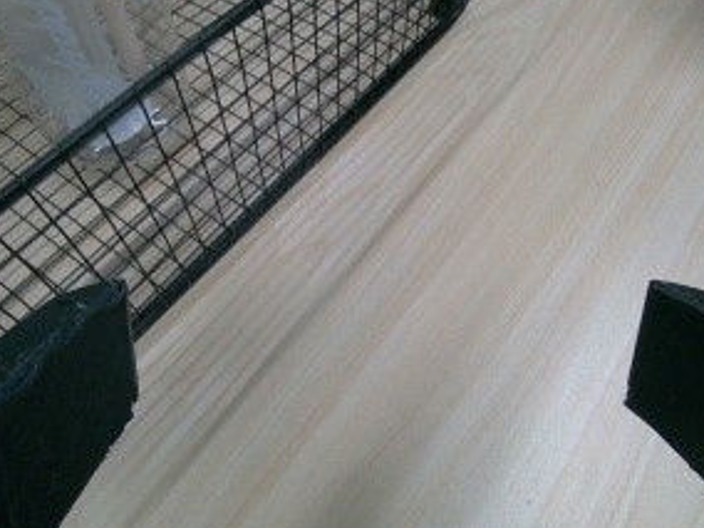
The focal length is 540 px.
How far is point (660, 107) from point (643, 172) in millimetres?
48

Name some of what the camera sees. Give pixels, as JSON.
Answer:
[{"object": "basket", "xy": [219, 102]}]

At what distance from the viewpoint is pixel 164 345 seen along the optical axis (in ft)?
0.733

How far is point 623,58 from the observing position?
1.021 ft

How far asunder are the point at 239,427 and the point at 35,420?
0.154m

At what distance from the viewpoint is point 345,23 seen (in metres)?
0.316

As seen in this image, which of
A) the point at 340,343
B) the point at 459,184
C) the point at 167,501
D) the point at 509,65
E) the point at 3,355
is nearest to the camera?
the point at 3,355

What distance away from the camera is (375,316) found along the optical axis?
0.763ft

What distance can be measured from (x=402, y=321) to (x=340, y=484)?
0.071 meters

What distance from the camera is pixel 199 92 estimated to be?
0.285 metres

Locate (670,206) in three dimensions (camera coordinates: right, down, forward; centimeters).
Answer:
(15.3, -2.7, 26.3)

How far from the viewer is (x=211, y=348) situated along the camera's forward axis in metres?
0.224

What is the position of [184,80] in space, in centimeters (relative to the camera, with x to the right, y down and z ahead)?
(-8.9, -9.8, 28.3)

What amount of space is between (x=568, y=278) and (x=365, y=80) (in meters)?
0.148

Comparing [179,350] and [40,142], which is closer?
[179,350]

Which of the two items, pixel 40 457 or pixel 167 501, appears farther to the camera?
pixel 167 501

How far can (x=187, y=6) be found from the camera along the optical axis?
32.0 centimetres

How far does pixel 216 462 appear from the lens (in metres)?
0.202
